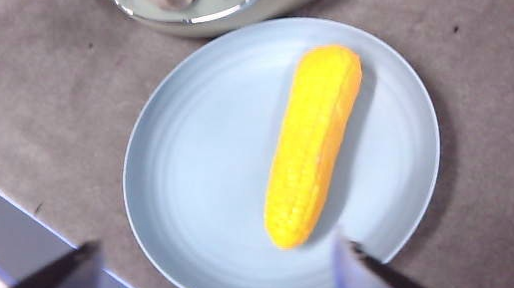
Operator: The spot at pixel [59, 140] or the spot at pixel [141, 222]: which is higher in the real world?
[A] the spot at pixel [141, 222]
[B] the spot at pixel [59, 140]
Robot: A
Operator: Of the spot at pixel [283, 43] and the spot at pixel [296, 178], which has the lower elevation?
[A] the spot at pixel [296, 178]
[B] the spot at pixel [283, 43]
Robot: B
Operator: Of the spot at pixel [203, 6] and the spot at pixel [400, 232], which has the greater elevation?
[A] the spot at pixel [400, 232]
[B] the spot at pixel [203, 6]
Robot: B
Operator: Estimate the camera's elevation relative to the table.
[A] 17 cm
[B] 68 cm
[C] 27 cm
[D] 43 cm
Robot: C
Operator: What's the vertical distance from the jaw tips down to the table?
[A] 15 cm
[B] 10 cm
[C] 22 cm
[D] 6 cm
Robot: A
